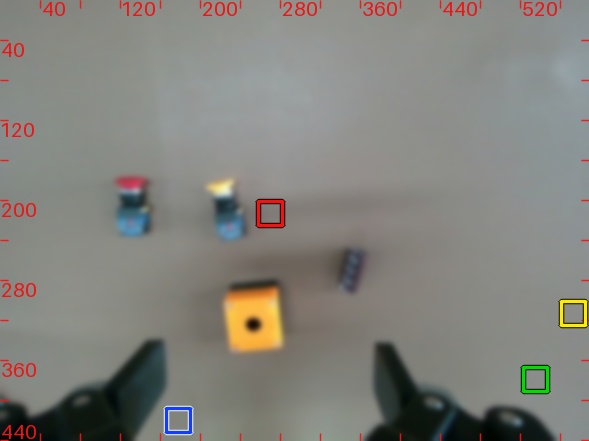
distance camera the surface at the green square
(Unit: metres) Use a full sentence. Along the camera's viewing axis, the surface at the green square is 0.598 m out.
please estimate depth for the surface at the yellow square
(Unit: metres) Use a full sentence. The surface at the yellow square sits 0.571 m from the camera.
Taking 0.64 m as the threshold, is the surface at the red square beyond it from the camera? no
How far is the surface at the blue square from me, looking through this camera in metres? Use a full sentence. From the look of it, the surface at the blue square is 0.592 m from the camera.
